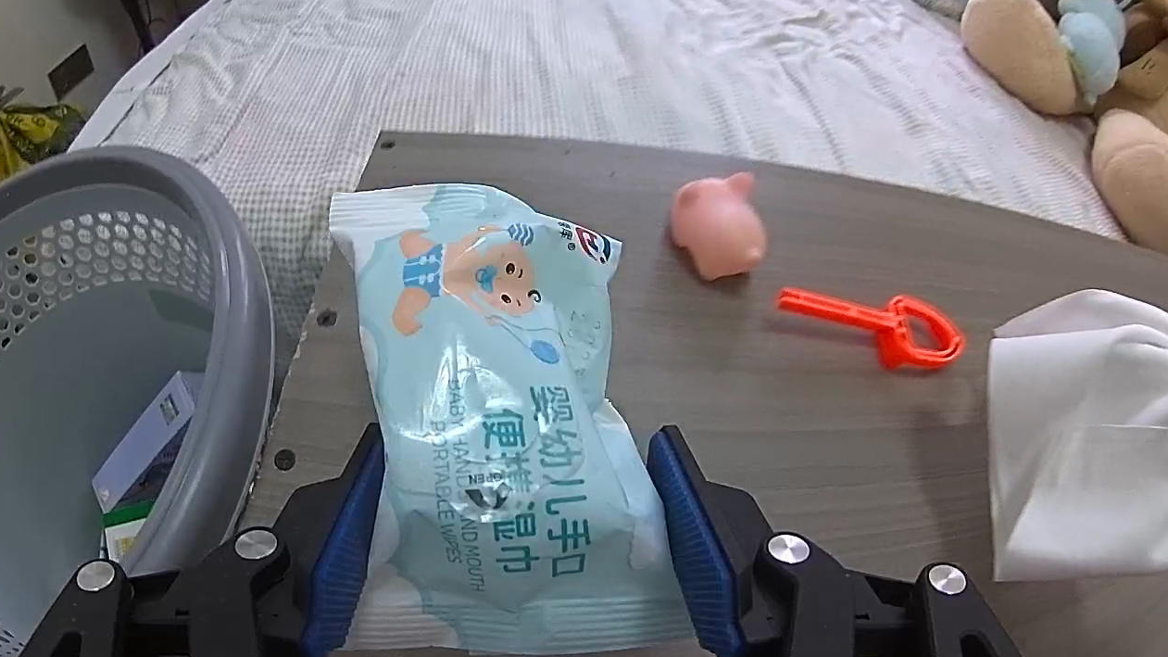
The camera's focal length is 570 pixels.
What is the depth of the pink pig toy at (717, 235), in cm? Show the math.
Physical size ≈ 4.0 cm
Edge pixels: (705, 178), (727, 276)
Apparent size = sqrt((727 - 705)^2 + (276 - 178)^2) = 100 px
Distance = focal length * physical size / apparent size = 570 * 4.0 / 100 = 22.8 cm
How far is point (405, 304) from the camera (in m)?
0.109
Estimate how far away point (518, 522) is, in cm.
9.0
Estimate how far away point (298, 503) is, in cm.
8.8
